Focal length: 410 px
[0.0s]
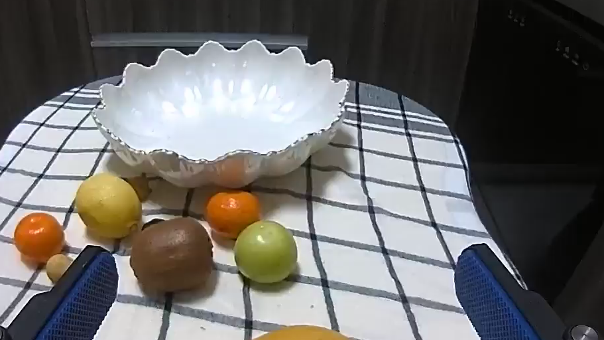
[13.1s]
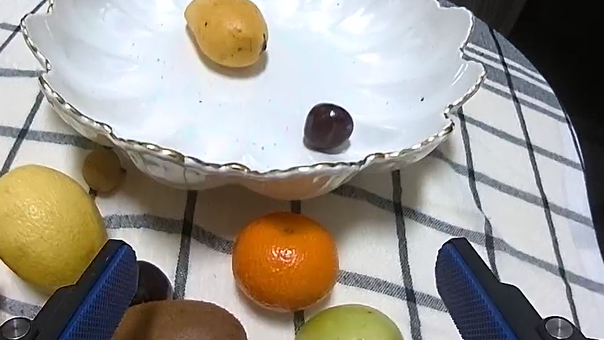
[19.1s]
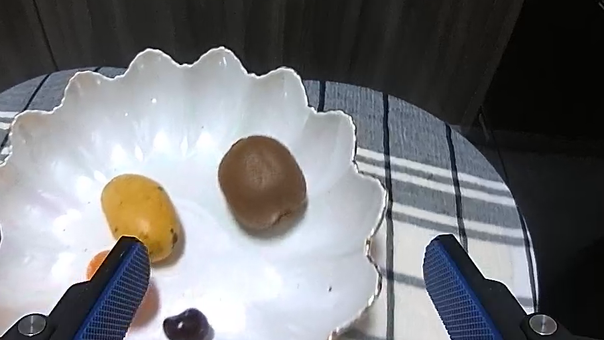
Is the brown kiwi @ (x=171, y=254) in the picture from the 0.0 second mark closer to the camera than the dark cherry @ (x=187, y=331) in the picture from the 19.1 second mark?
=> no
